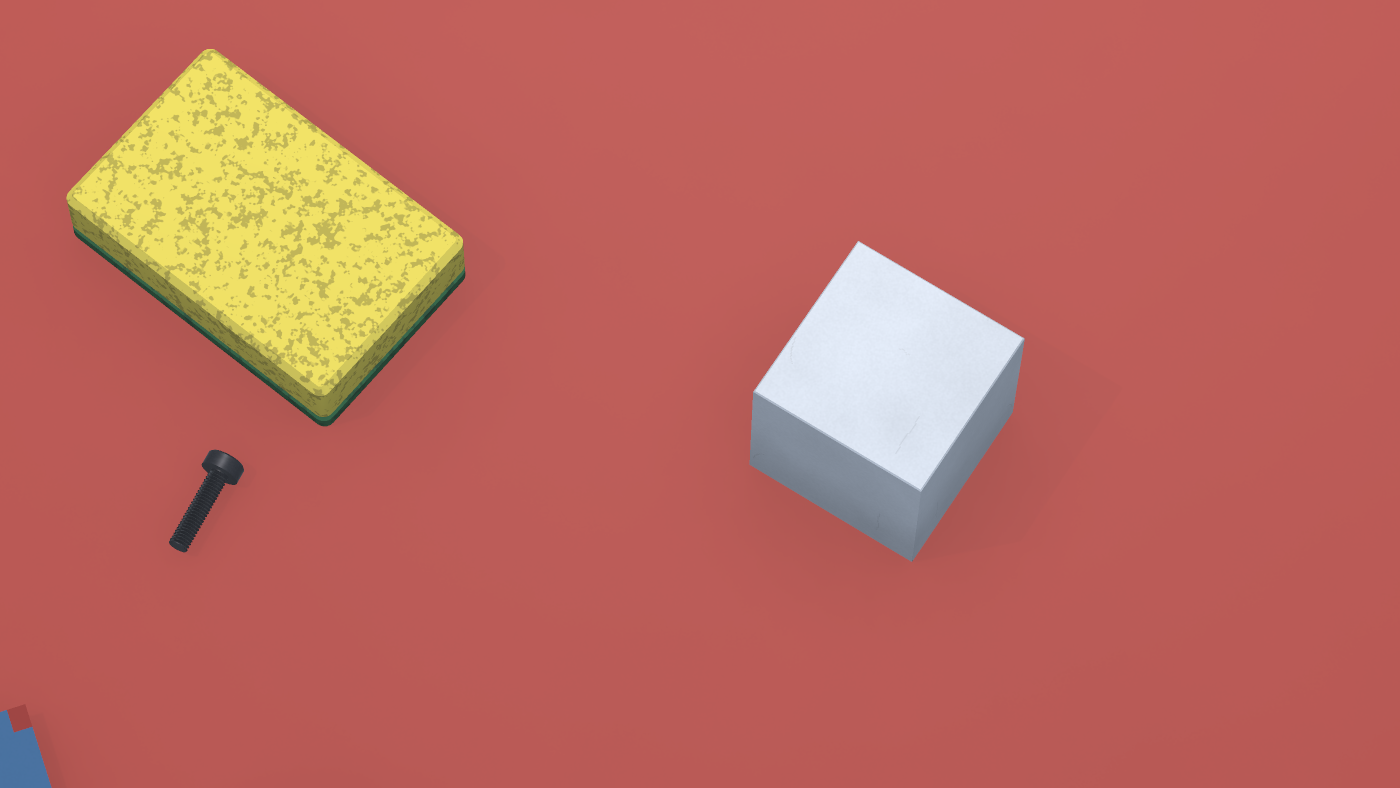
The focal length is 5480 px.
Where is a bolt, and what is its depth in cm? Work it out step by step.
Position in the image: (206, 496)
Edges: (181, 550), (229, 455)
Apparent size = √((229 − 181)² + (550 − 455)²) = 106 px
Actual size ≈ 3.0 cm
Distance from the camera = focal length × actual size ÷ apparent size = 5480 × 3.0 ÷ 106 = 155.1 cm
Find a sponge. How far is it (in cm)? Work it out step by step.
Position in the image: (267, 236)
Edges: (129, 128), (405, 343)
Apparent size = √((405 − 129)² + (343 − 128)²) = 350 px
Actual size ≈ 10.1 cm
Distance from the camera = focal length × actual size ÷ apparent size = 5480 × 10.1 ÷ 350 = 158.1 cm
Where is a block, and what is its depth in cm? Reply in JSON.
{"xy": [884, 400], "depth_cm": 150.6}
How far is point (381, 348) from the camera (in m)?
1.553
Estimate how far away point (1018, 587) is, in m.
1.544
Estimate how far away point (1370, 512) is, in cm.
155.3
